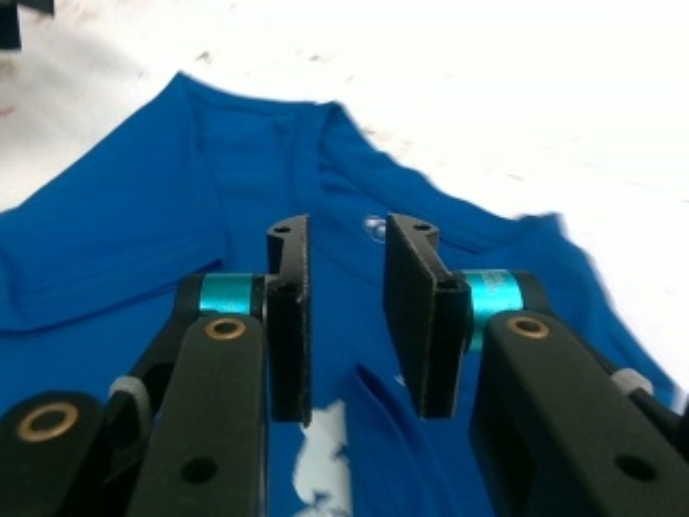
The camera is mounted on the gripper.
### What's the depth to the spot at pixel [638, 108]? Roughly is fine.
about 0.24m

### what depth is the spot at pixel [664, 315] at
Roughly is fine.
about 0.19m

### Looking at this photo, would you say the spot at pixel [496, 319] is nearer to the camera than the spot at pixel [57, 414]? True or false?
false

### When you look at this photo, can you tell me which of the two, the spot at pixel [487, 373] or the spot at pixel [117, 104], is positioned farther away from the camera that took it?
the spot at pixel [117, 104]

